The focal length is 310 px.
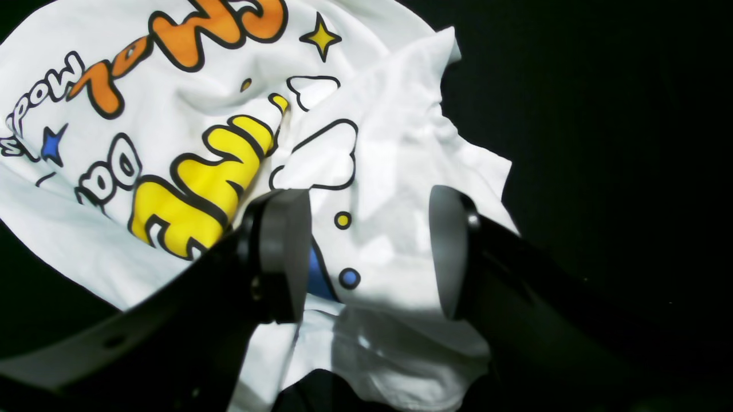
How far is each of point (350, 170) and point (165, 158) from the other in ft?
0.340

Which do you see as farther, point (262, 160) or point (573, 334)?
point (262, 160)

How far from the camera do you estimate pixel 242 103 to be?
0.209m

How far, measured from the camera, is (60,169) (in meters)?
0.190

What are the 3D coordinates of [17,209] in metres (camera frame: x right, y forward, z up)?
(-0.240, 0.211, -0.002)

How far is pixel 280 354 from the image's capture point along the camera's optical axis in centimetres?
21.4

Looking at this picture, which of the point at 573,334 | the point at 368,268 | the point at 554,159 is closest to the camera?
the point at 573,334

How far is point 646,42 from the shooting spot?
0.850 feet

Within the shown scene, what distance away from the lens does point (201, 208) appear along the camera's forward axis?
17.1 cm

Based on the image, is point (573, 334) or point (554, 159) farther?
point (554, 159)

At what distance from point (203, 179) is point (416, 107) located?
0.132 metres

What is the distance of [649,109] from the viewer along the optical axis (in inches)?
9.89

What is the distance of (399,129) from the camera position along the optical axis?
19.0cm

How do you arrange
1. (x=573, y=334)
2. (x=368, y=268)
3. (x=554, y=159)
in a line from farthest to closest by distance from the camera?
(x=554, y=159) > (x=368, y=268) > (x=573, y=334)

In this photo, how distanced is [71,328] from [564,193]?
36.4 cm

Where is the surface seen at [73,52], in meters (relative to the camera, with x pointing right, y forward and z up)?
(-0.208, 0.218, 0.109)

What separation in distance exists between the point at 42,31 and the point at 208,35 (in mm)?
137

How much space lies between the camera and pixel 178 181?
17.3 cm

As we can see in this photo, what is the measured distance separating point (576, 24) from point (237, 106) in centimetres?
27.9

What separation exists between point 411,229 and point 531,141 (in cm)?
14.5

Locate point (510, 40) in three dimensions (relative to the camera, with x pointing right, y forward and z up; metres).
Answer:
(0.117, 0.255, 0.136)

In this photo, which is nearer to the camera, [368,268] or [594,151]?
[368,268]

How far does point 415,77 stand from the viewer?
19.7 cm
